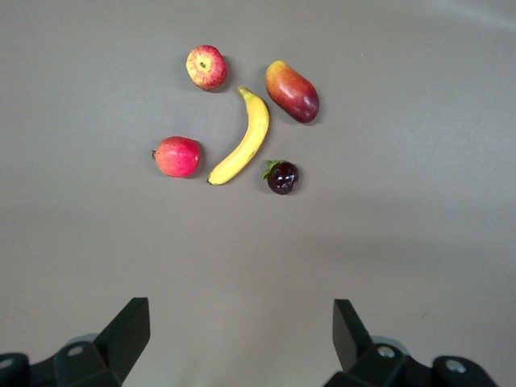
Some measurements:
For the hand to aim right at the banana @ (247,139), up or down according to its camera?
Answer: up
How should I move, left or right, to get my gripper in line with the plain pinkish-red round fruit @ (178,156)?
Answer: left
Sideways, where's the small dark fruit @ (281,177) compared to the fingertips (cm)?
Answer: right 4.7 cm
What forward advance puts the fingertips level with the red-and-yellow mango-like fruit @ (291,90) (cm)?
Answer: 39.0 cm
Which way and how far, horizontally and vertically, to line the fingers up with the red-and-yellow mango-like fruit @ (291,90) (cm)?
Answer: right 6.2 cm and up 21.1 cm
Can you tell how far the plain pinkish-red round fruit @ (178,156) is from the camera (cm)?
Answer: 54.9 cm
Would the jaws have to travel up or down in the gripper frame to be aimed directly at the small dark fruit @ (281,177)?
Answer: up
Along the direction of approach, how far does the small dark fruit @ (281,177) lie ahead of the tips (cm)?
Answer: 40.1 cm
